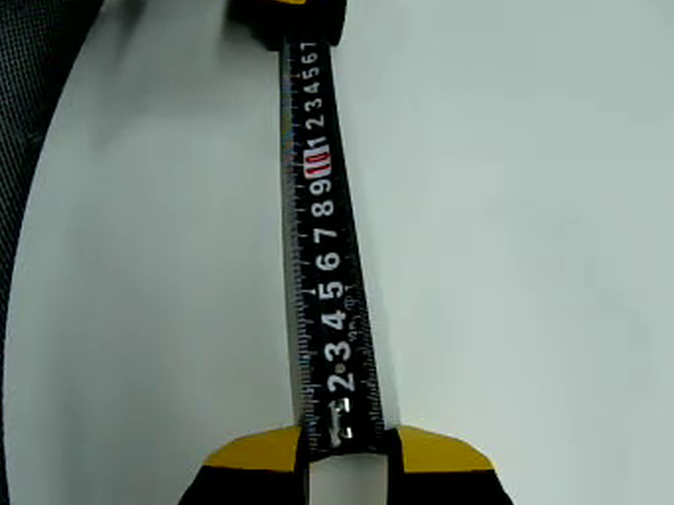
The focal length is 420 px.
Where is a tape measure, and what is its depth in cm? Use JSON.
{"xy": [341, 419], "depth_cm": 10.7}
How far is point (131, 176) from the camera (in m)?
0.168
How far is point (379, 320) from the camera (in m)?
0.142
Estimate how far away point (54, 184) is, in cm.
16.8
